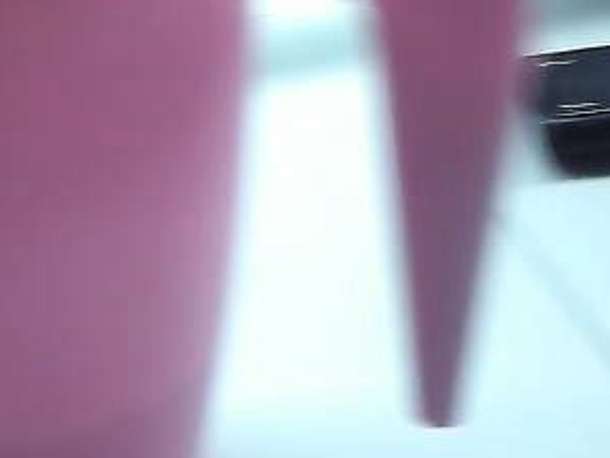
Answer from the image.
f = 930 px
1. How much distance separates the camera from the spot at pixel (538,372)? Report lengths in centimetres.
About 33.8cm
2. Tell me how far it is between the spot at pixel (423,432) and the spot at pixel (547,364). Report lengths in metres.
About 0.054m
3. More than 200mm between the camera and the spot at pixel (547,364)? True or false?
True
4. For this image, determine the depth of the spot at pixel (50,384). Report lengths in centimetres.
About 20.0cm
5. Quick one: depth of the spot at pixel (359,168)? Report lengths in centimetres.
About 47.3cm
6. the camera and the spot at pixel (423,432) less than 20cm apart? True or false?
False
